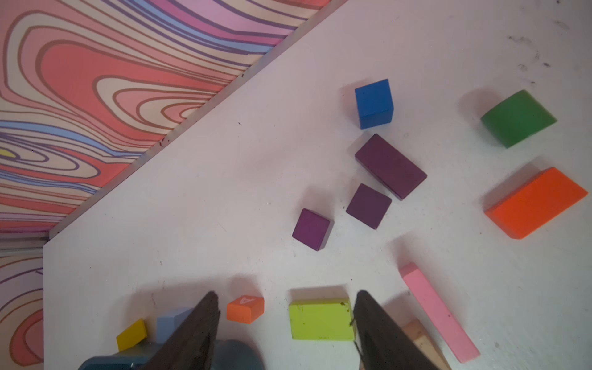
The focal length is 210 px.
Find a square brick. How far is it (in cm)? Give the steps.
Position in the image: (311, 233)
Opposite edges: (296, 222), (328, 237)
Size in the image = sqrt((328 - 296)^2 + (237 - 222)^2) = 35 px
True size: about 3.3 cm
Depth = focal length * true size / size in the image = 210 * 3.3 / 35 = 19.8 cm
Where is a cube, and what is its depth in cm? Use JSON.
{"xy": [373, 95], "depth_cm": 20.0}
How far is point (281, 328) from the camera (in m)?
0.23
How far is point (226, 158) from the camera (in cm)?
29.8
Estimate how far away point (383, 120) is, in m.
0.21
